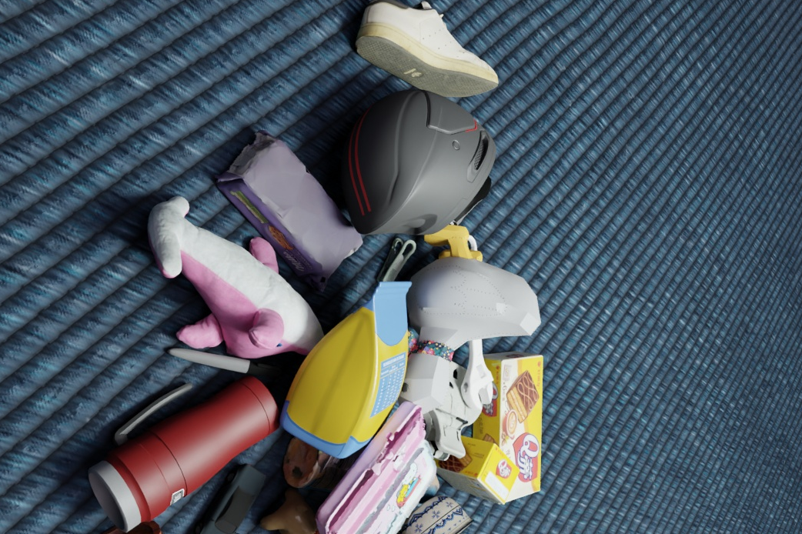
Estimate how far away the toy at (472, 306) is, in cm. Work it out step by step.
Opposite edges: (468, 231), (469, 407)
Real span across the view ~ 24.8 cm
Apparent span = sqrt((469 - 468)**2 + (407 - 231)**2) = 176 px
Focal length ~ 710 px
Distance from the camera = focal length * real span / apparent span = 710 * 24.8 / 176 = 100.0 cm
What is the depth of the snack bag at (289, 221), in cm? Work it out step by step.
Opposite edges: (239, 153), (340, 265)
Real span across the view ~ 18.9 cm
Apparent span = sqrt((340 - 239)**2 + (265 - 153)**2) = 151 px
Distance from the camera = focal length * real span / apparent span = 710 * 18.9 / 151 = 88.9 cm
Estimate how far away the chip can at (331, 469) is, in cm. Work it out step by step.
Opposite edges: (284, 454), (436, 494)
Real span across the view ~ 21.4 cm
Apparent span = sqrt((436 - 284)**2 + (494 - 454)**2) = 157 px
Distance from the camera = focal length * real span / apparent span = 710 * 21.4 / 157 = 96.8 cm
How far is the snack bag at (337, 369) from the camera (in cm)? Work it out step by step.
Opposite edges: (408, 281), (313, 447)
Real span across the view ~ 23.5 cm
Apparent span = sqrt((408 - 313)**2 + (447 - 281)**2) = 191 px
Distance from the camera = focal length * real span / apparent span = 710 * 23.5 / 191 = 87.4 cm
